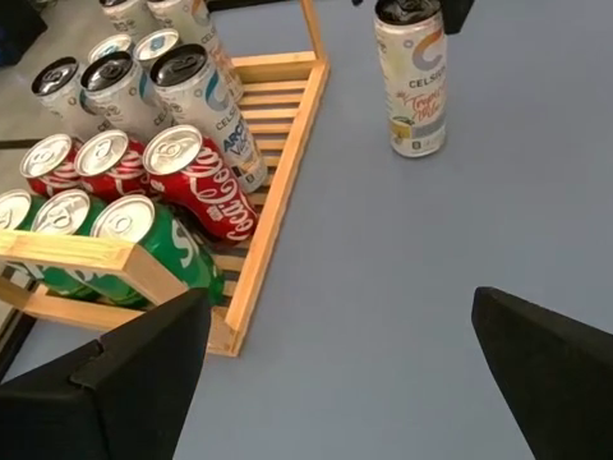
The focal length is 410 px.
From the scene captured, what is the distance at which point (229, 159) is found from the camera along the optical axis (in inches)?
15.23

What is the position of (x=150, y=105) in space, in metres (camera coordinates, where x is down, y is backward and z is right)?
(-0.112, -0.369, -0.140)

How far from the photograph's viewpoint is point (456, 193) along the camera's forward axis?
39.2cm

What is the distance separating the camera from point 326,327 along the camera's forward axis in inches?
13.72

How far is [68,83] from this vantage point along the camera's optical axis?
368 millimetres

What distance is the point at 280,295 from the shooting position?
375 millimetres

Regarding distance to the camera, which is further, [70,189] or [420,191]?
[420,191]

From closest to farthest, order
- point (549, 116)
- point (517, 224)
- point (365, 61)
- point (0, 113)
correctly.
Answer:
point (517, 224), point (549, 116), point (365, 61), point (0, 113)

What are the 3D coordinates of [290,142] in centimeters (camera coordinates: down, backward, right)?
(-9.6, -45.6, -1.8)

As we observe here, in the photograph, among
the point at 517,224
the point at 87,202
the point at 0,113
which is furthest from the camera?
the point at 0,113

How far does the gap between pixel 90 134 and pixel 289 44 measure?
33.2 cm

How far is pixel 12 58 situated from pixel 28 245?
3875mm

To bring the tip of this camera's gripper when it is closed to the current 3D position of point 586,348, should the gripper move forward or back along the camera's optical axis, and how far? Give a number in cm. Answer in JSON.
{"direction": "back", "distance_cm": 3.9}

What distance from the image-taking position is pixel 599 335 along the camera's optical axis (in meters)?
0.076

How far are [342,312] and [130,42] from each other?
34.5 cm

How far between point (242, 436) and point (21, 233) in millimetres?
209

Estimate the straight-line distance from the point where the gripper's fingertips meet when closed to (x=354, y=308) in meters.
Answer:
0.249

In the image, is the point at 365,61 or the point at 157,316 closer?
the point at 157,316

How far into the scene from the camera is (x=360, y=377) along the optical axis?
1.046 feet

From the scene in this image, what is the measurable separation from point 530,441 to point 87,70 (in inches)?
16.56

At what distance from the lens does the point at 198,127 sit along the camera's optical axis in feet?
1.154

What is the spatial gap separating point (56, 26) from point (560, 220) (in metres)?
4.009

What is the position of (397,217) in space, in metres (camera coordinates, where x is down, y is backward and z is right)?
(-0.011, -0.392, 0.086)

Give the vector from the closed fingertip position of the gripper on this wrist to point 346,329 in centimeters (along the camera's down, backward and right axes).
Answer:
(6.2, -23.4, 2.4)

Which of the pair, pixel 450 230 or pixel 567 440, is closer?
pixel 567 440

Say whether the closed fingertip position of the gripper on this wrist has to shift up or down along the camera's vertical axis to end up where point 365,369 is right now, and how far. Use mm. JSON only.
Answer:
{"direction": "down", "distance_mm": 89}

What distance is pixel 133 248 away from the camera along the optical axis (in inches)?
8.71
